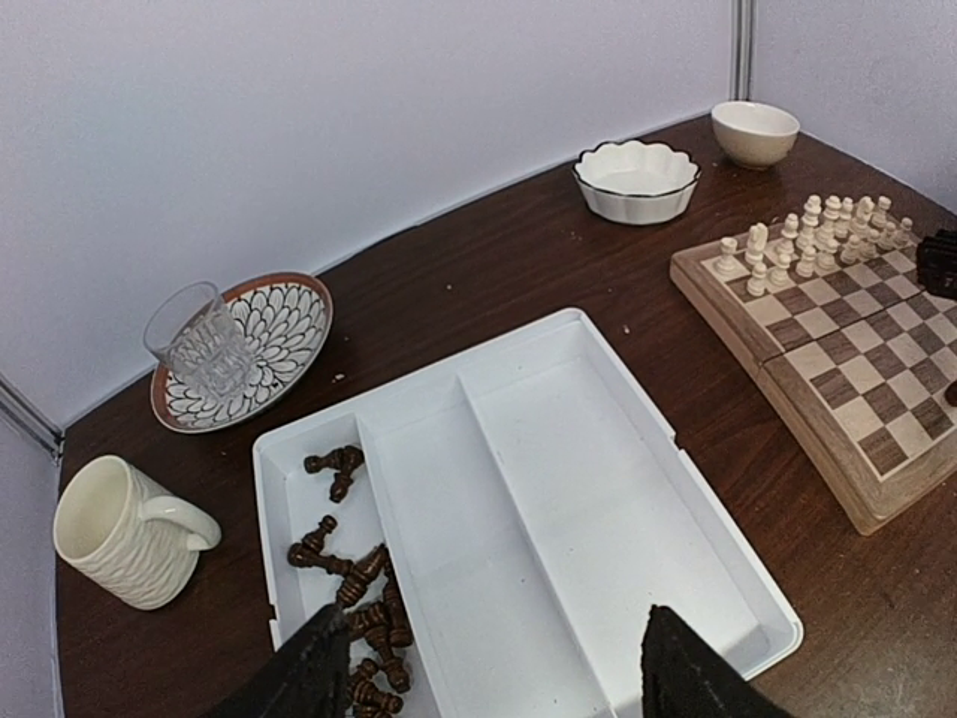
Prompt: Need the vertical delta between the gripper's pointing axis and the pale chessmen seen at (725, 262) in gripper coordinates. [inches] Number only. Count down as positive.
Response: -0.5

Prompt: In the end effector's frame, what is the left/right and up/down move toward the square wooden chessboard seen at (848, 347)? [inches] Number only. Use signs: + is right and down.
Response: [+10.7, +1.1]

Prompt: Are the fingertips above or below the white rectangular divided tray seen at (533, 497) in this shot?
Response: below

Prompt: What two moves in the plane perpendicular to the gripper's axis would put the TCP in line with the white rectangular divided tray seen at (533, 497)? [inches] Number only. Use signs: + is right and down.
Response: [+0.9, +4.7]

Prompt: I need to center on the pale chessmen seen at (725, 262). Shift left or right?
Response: right

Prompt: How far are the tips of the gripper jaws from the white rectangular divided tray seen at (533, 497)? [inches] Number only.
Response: 9.2

